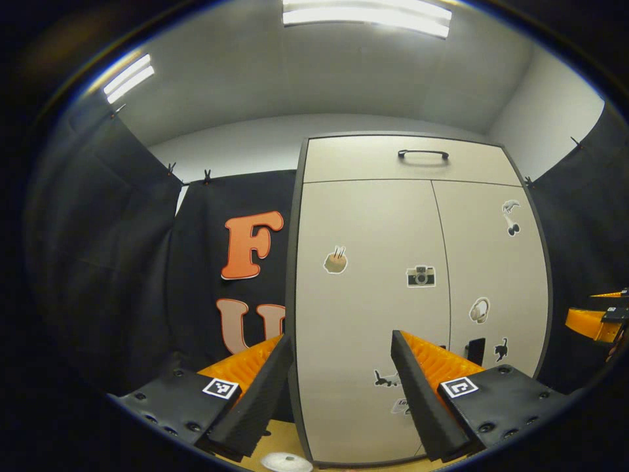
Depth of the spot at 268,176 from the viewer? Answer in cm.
about 99.6 cm
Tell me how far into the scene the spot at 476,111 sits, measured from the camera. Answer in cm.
about 127.0 cm
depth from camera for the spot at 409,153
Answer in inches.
about 15.7 in
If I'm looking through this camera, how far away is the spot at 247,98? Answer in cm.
about 157.4 cm
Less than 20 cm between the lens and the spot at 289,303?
no
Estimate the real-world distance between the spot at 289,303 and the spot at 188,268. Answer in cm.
about 71.0 cm
